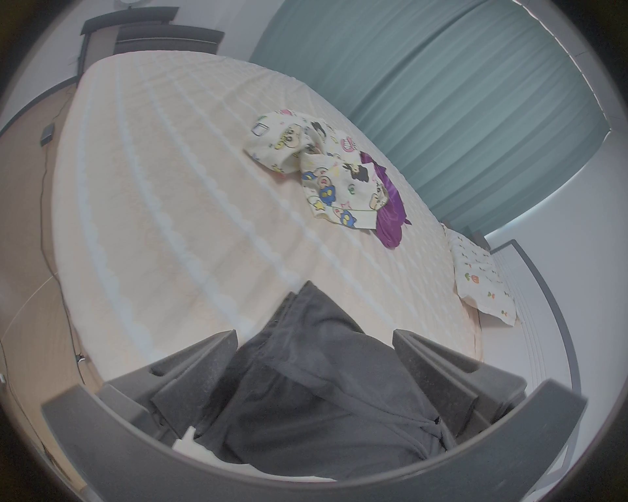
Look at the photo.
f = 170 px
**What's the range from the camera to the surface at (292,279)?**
approx. 8 in

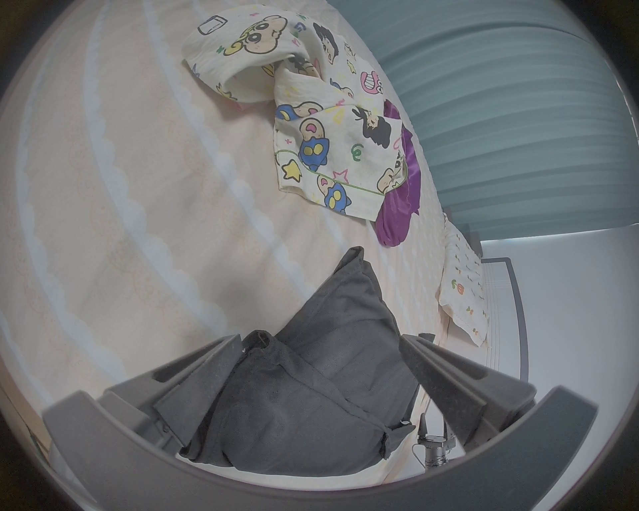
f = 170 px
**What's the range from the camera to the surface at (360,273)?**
approx. 8 in

